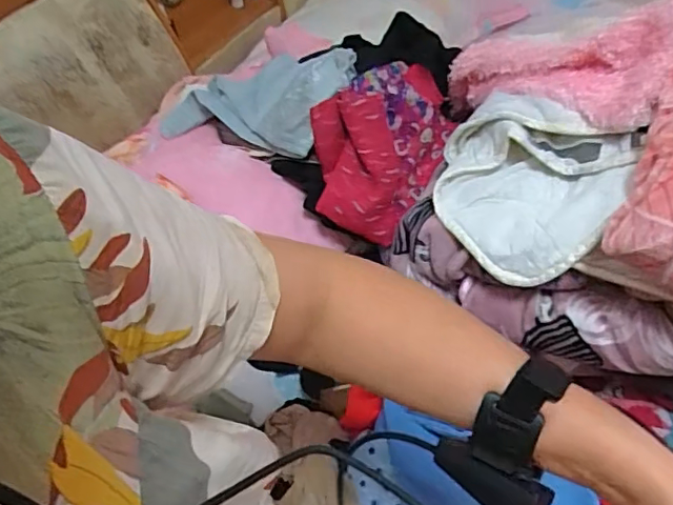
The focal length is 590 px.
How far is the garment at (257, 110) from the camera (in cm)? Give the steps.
Edges: (160, 134), (355, 57)
Actual size ≈ 31.6 cm
Size in pixels = √((355 - 160)² + (134 - 57)²) = 210 px
Distance from the camera = focal length × actual size / size in pixels = 590 × 31.6 / 210 = 88.8 cm
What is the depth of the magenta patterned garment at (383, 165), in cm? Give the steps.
Edges: (384, 65), (383, 247)
Actual size ≈ 24.4 cm
Size in pixels = √((384 - 383)² + (247 - 65)²) = 182 px
Distance from the camera = focal length × actual size / size in pixels = 590 × 24.4 / 182 = 79.1 cm
